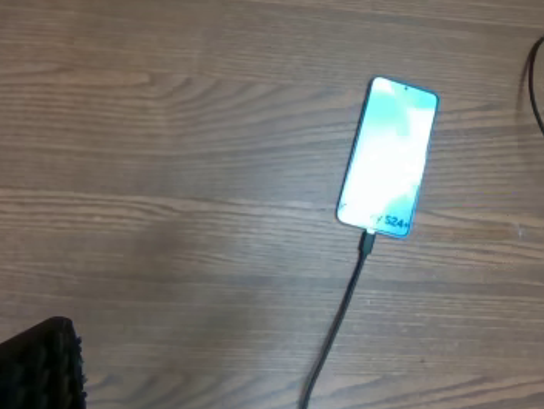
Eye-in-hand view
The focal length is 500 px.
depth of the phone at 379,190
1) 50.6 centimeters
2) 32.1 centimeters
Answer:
1)
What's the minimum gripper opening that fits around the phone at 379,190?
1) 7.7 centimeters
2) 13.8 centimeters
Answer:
1)
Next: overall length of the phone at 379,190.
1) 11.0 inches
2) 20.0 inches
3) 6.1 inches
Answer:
3)
